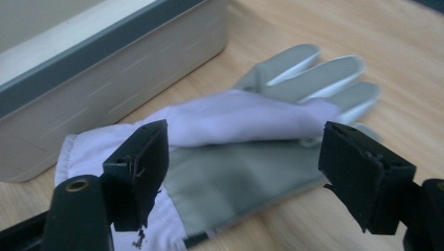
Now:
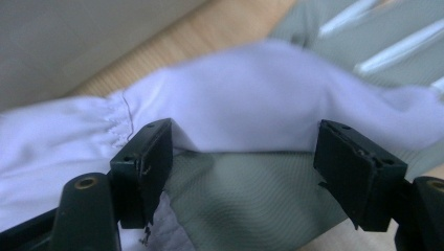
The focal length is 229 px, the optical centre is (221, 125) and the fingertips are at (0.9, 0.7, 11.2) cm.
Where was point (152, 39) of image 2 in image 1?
[163, 91]
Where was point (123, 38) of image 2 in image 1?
[144, 91]
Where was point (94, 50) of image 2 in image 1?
[127, 99]
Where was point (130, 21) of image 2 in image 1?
[149, 82]
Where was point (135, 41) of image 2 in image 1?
[153, 93]
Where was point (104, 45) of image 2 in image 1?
[133, 96]
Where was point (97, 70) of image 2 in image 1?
[128, 112]
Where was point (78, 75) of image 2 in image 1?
[117, 116]
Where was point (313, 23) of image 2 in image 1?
[263, 79]
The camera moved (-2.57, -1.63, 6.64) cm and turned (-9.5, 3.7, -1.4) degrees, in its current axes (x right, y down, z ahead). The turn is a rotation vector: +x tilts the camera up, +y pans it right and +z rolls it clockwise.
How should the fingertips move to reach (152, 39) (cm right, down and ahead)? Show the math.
Same point in image 1: (163, 91)
Lens distortion: small
Without the rotation = (163, 91) rotated by (9.5, -3.7, 1.4) degrees = (146, 48)
Shift in y = 48 − 39 = 9 px, too small to triangulate
Depth by eye ≈ 14.4 cm
Right of the camera = (x − centre x) × depth ÷ focal length = (152 − 221) × 14.4 ÷ 229 = -4.3 cm
Down from the camera = (y − centre y) × depth ÷ focal length = (39 − 125) × 14.4 ÷ 229 = -5.4 cm
Offset = (right, down, depth) − fingertips = (-4.3, -5.4, 14.4) − (0.9, 0.7, 11.2) = (-5.2, -6.1, 3.2) cm
Between the fingers? no
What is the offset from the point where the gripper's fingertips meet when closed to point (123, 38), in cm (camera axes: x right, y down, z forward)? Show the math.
Same point in image 1: (144, 91)
Lens distortion: small, but the point shifts too little to triangulate reliably
Depth by eye ≈ 12.6 cm
Right of the camera ≈ -5.5 cm
Down from the camera ≈ -4.9 cm
Offset = (right, down, depth) − fingertips = (-5.5, -4.9, 12.6) − (0.9, 0.7, 11.2) = (-6.4, -5.6, 1.4) cm
Between the fingers? no
